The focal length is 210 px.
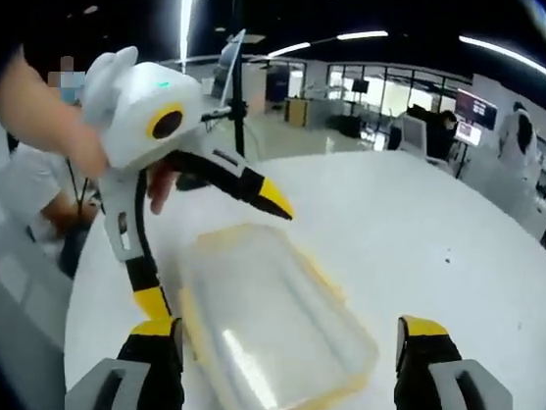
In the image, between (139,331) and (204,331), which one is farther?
(204,331)

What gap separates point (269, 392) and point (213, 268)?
170mm

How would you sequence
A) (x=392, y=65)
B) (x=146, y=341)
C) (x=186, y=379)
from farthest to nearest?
(x=392, y=65) > (x=186, y=379) > (x=146, y=341)

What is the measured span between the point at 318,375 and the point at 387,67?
5717mm

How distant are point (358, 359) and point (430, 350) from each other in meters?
0.134

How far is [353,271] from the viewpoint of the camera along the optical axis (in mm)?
253

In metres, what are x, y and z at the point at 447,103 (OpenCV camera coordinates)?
(3.840, -2.443, 3.025)

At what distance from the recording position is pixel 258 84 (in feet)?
15.266

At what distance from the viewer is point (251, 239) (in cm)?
30.8

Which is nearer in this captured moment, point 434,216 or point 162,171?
point 162,171

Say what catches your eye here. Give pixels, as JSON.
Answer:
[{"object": "white shirt", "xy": [39, 196]}]

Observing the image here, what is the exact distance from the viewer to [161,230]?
32.3 cm

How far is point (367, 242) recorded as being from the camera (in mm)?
302

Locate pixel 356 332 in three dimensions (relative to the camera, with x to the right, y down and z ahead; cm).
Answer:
(8.7, 13.4, 17.8)

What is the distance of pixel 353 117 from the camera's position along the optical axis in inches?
166.60

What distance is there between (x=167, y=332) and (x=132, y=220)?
0.085 m

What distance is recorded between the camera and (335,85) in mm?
4539

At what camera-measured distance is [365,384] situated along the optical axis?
124 mm
